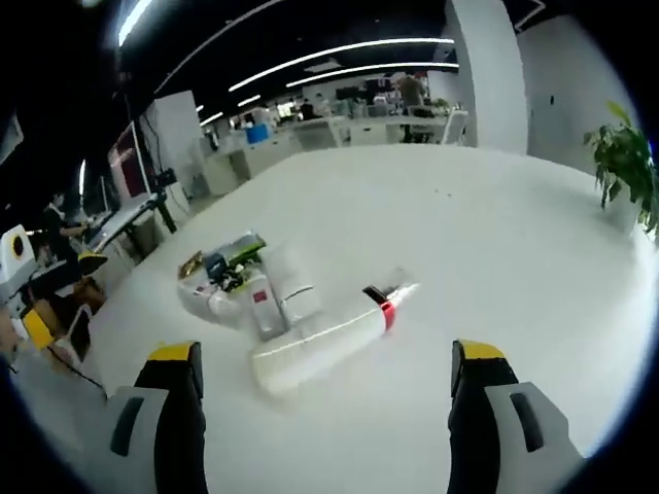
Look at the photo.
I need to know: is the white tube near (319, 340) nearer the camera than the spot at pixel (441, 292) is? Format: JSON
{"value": true}
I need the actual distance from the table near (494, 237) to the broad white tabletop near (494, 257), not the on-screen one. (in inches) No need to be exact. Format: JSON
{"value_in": 2}
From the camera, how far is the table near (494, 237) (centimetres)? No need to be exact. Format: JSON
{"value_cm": 26}
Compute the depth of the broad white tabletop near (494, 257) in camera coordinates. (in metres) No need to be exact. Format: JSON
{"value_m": 0.23}
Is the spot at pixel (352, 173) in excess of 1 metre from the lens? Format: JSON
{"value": false}
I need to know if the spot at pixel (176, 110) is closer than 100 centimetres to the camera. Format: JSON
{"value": false}
